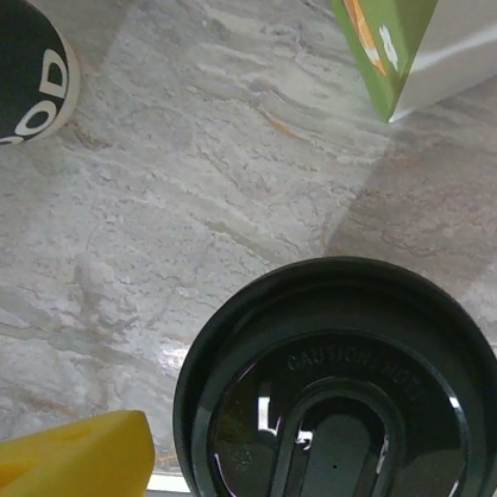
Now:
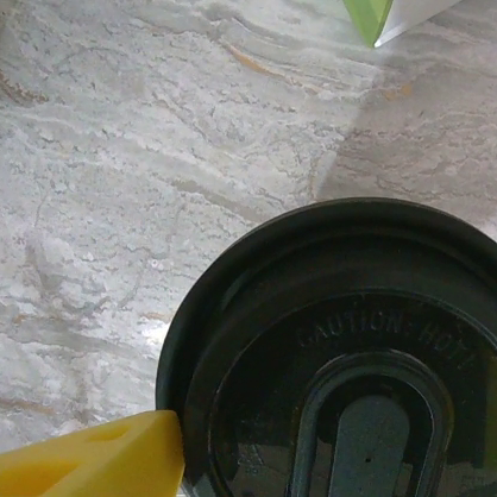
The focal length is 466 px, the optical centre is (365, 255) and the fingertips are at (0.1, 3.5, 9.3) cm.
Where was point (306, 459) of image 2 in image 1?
[286, 460]
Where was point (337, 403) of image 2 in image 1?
[314, 417]
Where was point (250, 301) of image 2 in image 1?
[255, 330]
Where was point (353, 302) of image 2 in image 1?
[334, 339]
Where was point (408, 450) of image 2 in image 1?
[367, 462]
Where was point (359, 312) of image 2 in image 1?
[337, 346]
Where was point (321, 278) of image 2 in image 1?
[312, 319]
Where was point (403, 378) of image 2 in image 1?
[368, 403]
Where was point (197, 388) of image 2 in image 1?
[207, 398]
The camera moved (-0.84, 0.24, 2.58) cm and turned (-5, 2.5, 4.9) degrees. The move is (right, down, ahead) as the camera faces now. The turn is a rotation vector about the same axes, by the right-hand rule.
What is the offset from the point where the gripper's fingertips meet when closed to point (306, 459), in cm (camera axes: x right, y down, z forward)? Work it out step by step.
Same point in image 1: (286, 460)
Lens distortion: small
With the camera's turn undone = (286, 460) rotated by (5, -2.5, -4.9) degrees = (284, 421)
Parallax in y = 421 - 459 = -38 px
Pixels from centre = 421 - 255 = 166 px
Depth = (focal length * move down - pixels from centre * move ahead) / parallax = (466 * 0.24 - 166 * 2.58) / (-38) = (111.84 - 428.28) / (-38) = -316.44 / (-38) = 8.3 cm
Right of the camera = (x - centre x) * depth / focal length = (306 - 365) * 8.3 / 466 = -1.1 cm
Down from the camera = (y - centre y) * depth / focal length = (459 - 255) * 8.3 / 466 = 3.6 cm
Offset = (right, down, depth) - fingertips = (-1.1, 3.6, 8.3) - (0.1, 3.5, 9.3) = (-1.2, 0.1, -1.0) cm
Would closing now pinch that exact spot? yes
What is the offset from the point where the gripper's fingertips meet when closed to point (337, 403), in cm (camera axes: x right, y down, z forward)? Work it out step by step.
Same point in image 1: (314, 417)
Lens distortion: small
With the camera's turn undone = (314, 417) rotated by (5, -2.5, -4.9) degrees = (307, 378)
Parallax in x = 307 - 337 = -30 px
Pixels from centre = 307 - 365 = -58 px
Depth = (focal length * move right - pixels from centre * move ahead) / parallax = (466 * (-0.84) - (-58) * 2.58) / (-30) = (-391.44 - (-149.64)) / (-30) = -241.8 / (-30) = 8.1 cm
Right of the camera = (x - centre x) * depth / focal length = (337 - 365) * 8.1 / 466 = -0.5 cm
Down from the camera = (y - centre y) * depth / focal length = (403 - 255) * 8.1 / 466 = 2.6 cm
Offset = (right, down, depth) - fingertips = (-0.5, 2.6, 8.1) - (0.1, 3.5, 9.3) = (-0.6, -0.9, -1.2) cm
Would closing now pinch that exact spot? maybe
